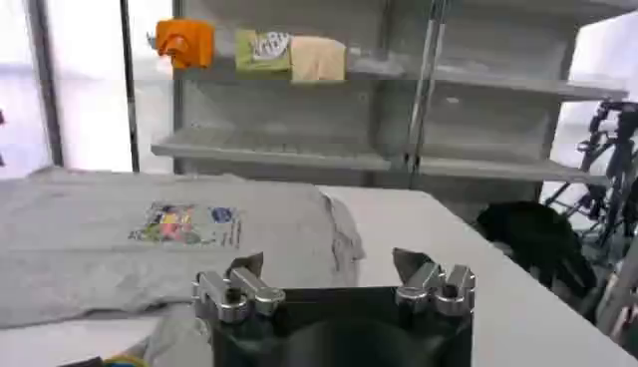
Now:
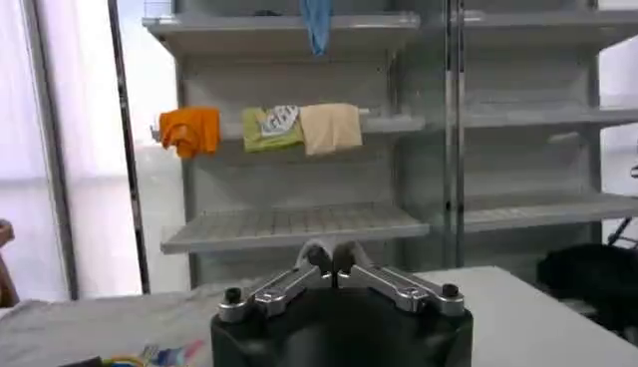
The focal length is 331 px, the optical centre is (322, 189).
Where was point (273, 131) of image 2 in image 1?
[264, 55]
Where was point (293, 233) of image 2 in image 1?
[271, 152]
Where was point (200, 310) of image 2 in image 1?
[191, 189]
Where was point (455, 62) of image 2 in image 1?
[438, 13]
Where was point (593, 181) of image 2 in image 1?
[545, 148]
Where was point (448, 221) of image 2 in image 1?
[406, 162]
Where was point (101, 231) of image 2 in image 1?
[89, 131]
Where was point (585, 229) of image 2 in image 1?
[529, 189]
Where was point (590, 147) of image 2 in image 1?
[550, 117]
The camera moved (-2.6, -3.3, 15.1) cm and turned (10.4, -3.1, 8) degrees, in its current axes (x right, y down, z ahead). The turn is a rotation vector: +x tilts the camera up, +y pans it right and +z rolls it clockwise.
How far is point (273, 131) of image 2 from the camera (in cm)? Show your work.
In image 1: (264, 55)
Lens distortion: small
Without the rotation = (264, 55) rotated by (-10.4, 3.1, -8) degrees = (272, 129)
Disparity in y = 129 - 131 = -2 px, too small to triangulate
Estimated depth: about 105.6 cm
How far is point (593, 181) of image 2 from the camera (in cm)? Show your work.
In image 1: (545, 148)
Lens distortion: small
Without the rotation = (545, 148) rotated by (-10.4, 3.1, -8) degrees = (564, 175)
Disparity in x = 564 - 593 = -29 px
Pixels from centre = 564 - 322 = 242 px
Depth = (focal length * move right - pixels from centre * move ahead) / disparity = (331 * (-2.6) - 242 * 15.1) / (-29) = (-860.6 - 3654.2) / (-29) = -4514.8 / (-29) = 155.7 cm
